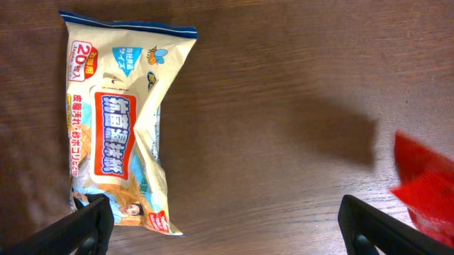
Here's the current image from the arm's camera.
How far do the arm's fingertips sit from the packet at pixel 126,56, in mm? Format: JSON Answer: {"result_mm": 174}
